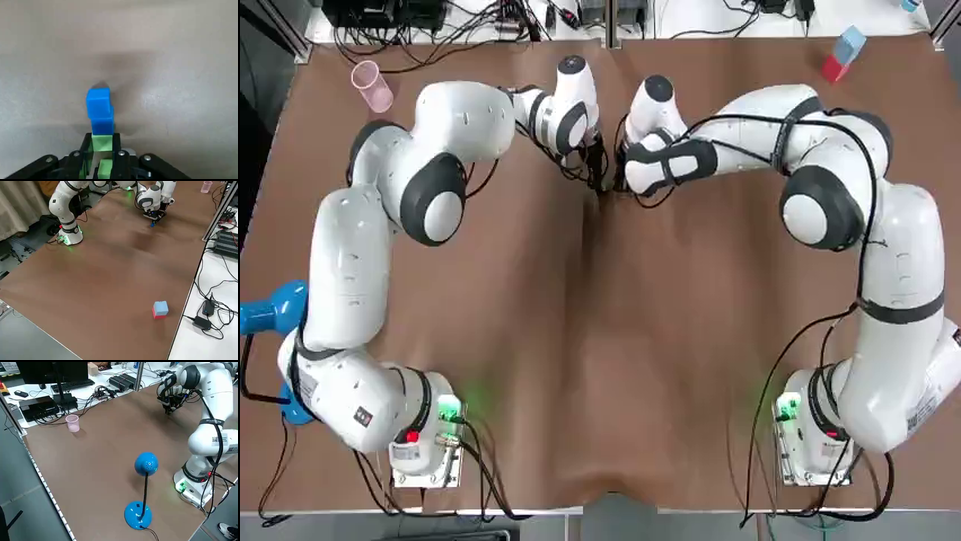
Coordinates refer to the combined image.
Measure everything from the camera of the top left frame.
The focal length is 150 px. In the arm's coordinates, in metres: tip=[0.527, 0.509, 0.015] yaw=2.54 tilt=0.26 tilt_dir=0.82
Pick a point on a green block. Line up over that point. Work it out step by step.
Green block: pixel (102, 143)
Going straight down, the gripper lands at: (103, 139)
Gap right in the picture ≈ 0.001 m
Gap up in the picture ≈ 0.011 m, ignoring height (the point only appears below the landing spot because of the viewpoint)
Picture right, in the arm's axes = (cos(yaw), sin(yaw)) = (cos(2.54), sin(2.54)) = (-0.824, 0.566)
Picture up, in the arm's axes = (-sin(yaw), cos(yaw)) = (-0.566, -0.824)
Move = gap right × picture right + gap up × picture up = 0.001 × (-0.824, 0.566) + 0.011 × (-0.566, -0.824) = (-0.007, -0.008) m
Goal = tip + move = (0.527, 0.509) + (-0.007, -0.008) = (0.520, 0.501) m
Distance to move = √((-0.007)² + (-0.008)²) = 0.011 m
Lined up already (within 0.02 m)? 0.011 < 0.02, so yes
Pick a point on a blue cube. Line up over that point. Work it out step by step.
Blue cube: pixel (100, 108)
Going straight down, the gripper lands at: (103, 139)
Gap right in the picture ≈ 0.001 m
Gap up in the picture ≈ 0.048 m
Picture right, in the arm's axes = (cos(yaw), sin(yaw)) = (cos(2.54), sin(2.54)) = (-0.824, 0.566)
Picture up, in the arm's axes = (-sin(yaw), cos(yaw)) = (-0.566, -0.824)
Move = gap right × picture right + gap up × picture up = 0.001 × (-0.824, 0.566) + 0.048 × (-0.566, -0.824) = (-0.028, -0.039) m
Goal = tip + move = (0.527, 0.509) + (-0.028, -0.039) = (0.499, 0.470) m
Distance to move = √((-0.028)² + (-0.039)²) = 0.048 m
Lined up already (within 0.02 m)? 0.048 ≥ 0.02, so no
